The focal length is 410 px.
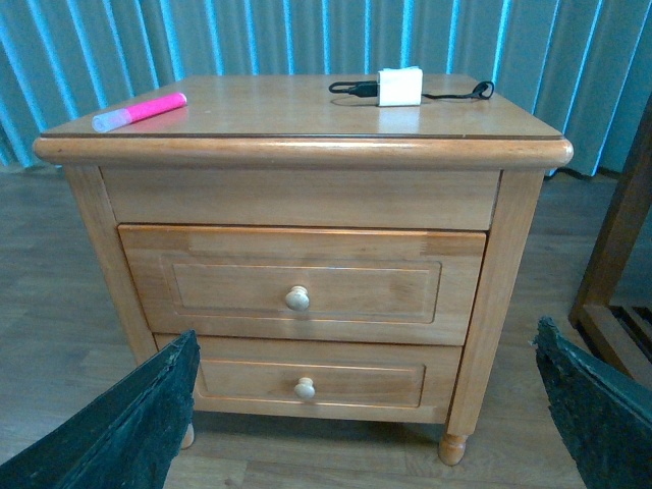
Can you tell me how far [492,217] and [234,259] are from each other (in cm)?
26.1

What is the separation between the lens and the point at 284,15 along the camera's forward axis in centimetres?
141.8

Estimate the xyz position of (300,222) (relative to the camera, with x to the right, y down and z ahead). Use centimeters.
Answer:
(-2.6, -2.7, 40.2)

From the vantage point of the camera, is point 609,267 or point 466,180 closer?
point 466,180

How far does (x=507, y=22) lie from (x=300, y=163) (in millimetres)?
1435

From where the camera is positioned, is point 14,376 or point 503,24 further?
point 503,24

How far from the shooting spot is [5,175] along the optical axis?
1.76 meters

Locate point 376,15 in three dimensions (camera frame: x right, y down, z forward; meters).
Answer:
(0.175, -0.821, 1.413)

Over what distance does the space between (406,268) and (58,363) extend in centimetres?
76.1

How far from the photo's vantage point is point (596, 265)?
82.8 cm

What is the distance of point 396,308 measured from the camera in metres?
0.45

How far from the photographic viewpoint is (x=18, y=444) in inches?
25.84

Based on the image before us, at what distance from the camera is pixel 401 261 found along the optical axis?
415 mm

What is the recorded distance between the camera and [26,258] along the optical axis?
115.6 centimetres

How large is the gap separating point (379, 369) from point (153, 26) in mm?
1497

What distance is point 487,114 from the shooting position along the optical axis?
41.5 cm

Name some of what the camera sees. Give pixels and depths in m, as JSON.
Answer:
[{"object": "shallower bottom drawer", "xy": [311, 381], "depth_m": 0.519}, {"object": "marker", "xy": [140, 112], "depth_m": 0.417}]

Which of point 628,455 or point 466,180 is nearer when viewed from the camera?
point 628,455
